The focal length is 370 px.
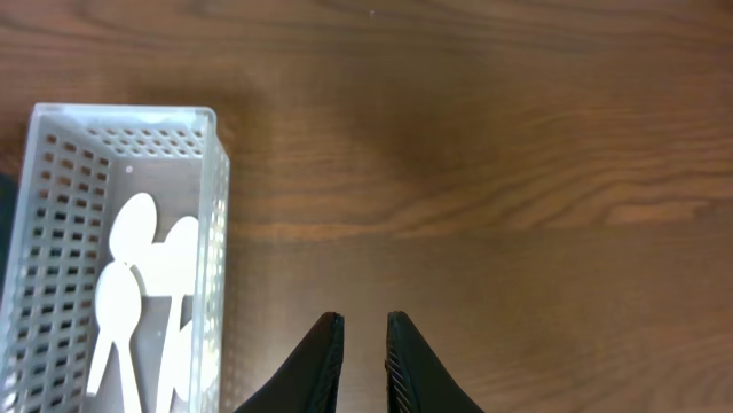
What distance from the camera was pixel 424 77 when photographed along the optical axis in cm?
38.8

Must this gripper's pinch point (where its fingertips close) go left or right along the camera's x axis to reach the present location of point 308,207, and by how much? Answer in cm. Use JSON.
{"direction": "left", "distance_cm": 5.1}

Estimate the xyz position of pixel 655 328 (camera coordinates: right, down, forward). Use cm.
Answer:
(28.7, 12.2, 36.1)

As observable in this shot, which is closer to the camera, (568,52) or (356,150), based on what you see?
(356,150)

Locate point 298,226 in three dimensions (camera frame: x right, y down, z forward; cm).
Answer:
(-6.0, 2.0, 34.7)

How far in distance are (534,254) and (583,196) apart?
83 mm

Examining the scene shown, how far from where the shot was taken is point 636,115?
1.325 feet

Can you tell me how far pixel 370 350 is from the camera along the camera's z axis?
33.3 centimetres

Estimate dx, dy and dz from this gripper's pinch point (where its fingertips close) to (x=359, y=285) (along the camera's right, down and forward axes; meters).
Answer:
(-0.003, 0.039, 0.248)

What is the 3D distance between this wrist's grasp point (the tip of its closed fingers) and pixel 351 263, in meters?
0.25

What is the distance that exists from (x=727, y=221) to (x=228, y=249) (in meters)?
0.51

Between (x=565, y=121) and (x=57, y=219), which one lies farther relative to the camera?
(x=565, y=121)

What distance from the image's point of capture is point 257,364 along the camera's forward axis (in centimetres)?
32.2

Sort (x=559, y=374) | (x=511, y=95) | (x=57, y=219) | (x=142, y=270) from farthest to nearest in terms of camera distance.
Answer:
(x=511, y=95)
(x=559, y=374)
(x=142, y=270)
(x=57, y=219)

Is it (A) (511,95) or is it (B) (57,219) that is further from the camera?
(A) (511,95)

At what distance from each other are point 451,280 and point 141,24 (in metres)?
0.40

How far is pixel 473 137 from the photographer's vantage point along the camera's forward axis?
38.1 centimetres

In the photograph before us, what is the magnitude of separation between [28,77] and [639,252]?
2.040ft

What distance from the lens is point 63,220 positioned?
277mm

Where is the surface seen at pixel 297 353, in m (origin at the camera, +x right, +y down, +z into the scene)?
(-0.013, 0.030, 0.074)

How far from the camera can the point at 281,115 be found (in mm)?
366

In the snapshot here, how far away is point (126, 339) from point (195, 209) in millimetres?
120

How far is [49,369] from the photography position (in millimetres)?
264

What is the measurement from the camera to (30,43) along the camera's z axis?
1.163 feet

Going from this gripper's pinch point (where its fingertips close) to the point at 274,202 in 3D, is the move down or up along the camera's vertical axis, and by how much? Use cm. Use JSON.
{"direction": "up", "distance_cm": 3.7}

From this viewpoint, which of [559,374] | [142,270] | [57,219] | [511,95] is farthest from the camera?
[511,95]

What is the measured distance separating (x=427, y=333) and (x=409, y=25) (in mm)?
315
